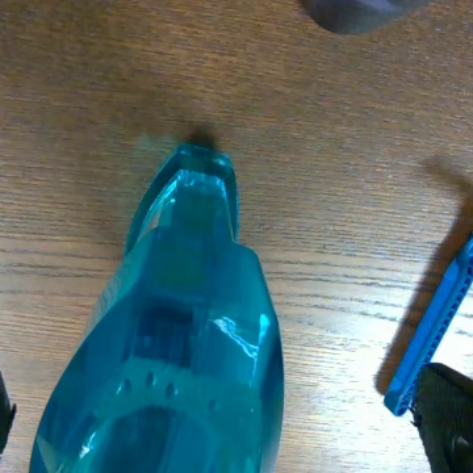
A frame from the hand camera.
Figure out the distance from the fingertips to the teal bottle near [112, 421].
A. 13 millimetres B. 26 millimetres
B. 26 millimetres
